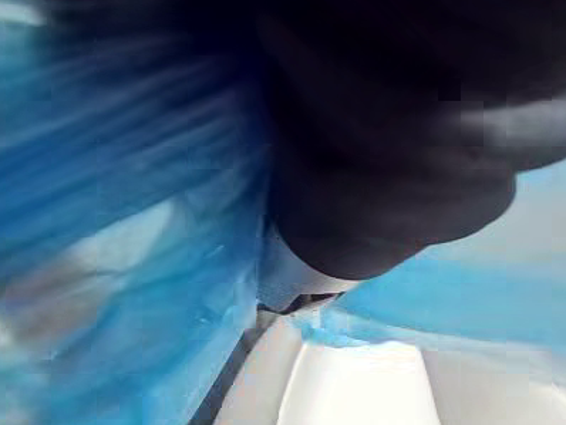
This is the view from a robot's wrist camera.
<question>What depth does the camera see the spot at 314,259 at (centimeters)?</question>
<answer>That's 7.9 centimetres.</answer>
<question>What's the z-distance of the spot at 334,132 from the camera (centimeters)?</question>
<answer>About 5.9 centimetres from the camera.</answer>
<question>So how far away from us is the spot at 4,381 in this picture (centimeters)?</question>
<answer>Approximately 8.8 centimetres.</answer>
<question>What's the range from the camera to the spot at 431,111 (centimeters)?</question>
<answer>The depth is 5.4 centimetres.</answer>
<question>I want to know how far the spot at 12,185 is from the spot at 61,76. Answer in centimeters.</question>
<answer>That's roughly 1.9 centimetres.</answer>
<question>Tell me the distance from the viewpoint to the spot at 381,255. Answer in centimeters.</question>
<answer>Maybe 7.3 centimetres.</answer>
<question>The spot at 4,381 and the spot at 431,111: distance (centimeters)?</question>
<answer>~9.5 centimetres</answer>
